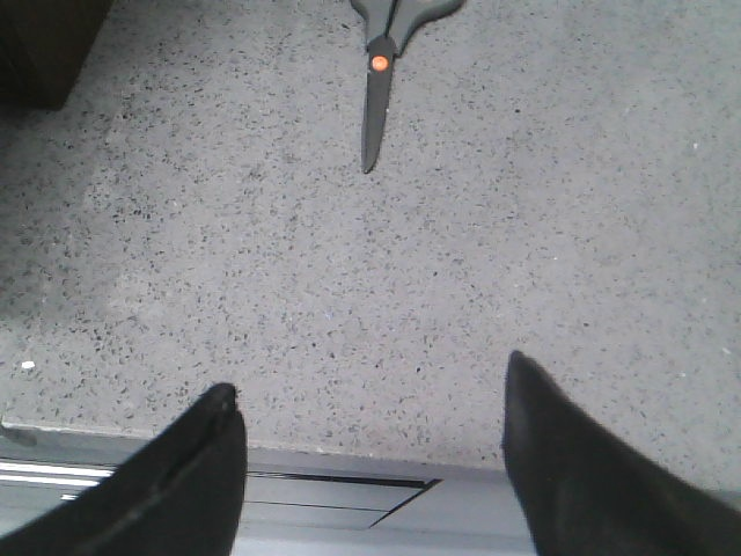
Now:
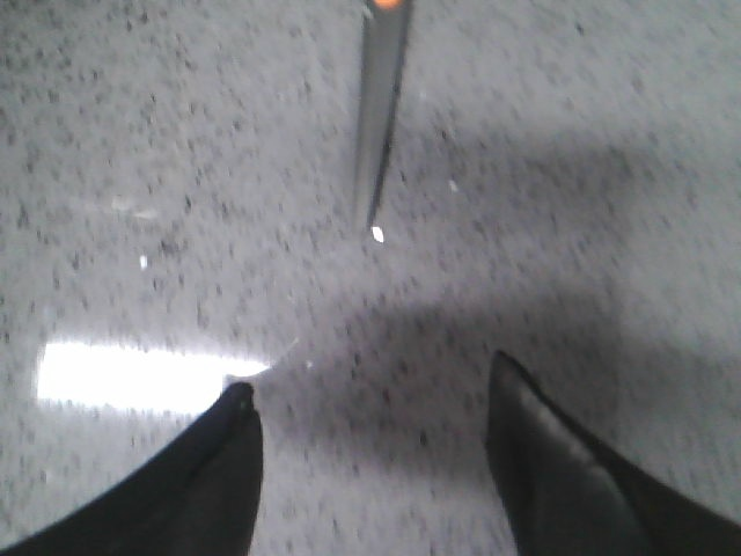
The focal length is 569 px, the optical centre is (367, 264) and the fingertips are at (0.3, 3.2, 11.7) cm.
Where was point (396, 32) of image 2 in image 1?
[385, 83]
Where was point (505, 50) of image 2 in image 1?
[445, 95]
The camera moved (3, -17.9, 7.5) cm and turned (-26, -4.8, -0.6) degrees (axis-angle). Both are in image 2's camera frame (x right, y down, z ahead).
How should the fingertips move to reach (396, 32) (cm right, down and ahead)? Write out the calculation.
Match in image 1: (385, 83)
Lens distortion: small
Without the rotation = (385, 83) rotated by (26, 4.8, 0.6) degrees = (452, -282)
Shift in y = -282 - 32 = -314 px
Pixels from centre = -282 - 264 = -546 px
Depth = (focal length * move down - pixels from centre * move ahead) / shift = (569 * (-17.9) - (-546) * 7.5) / (-314) = (-10185.1 - (-4095)) / (-314) = -6090.1 / (-314) = 19.4 cm
Right of the camera = (x - centre x) * depth / focal length = (396 - 367) * 19.4 / 569 = 1.0 cm
Down from the camera = (y - centre y) * depth / focal length = (32 - 264) * 19.4 / 569 = -7.9 cm
From the fingertips = (right, down, depth) - fingertips = (1.0, -7.9, 19.4) - (0.3, 3.2, 11.7) = (0.7, -11.1, 7.7) cm
Between the fingers? no
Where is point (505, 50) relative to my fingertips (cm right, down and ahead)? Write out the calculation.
Match in image 1: (445, 95)
Lens distortion: small
Without the rotation = (445, 95) rotated by (26, 4.8, 0.6) degrees = (531, -264)
Shift in y = -264 - 50 = -314 px
Pixels from centre = -264 - 264 = -528 px
Depth = (focal length * move down - pixels from centre * move ahead) / shift = (569 * (-17.9) - (-528) * 7.5) / (-314) = (-10185.1 - (-3960)) / (-314) = -6225.1 / (-314) = 19.8 cm
Right of the camera = (x - centre x) * depth / focal length = (505 - 367) * 19.8 / 569 = 4.8 cm
Down from the camera = (y - centre y) * depth / focal length = (50 - 264) * 19.8 / 569 = -7.4 cm
From the fingertips = (right, down, depth) - fingertips = (4.8, -7.4, 19.8) - (0.3, 3.2, 11.7) = (4.5, -10.6, 8.1) cm
Between the fingers? no
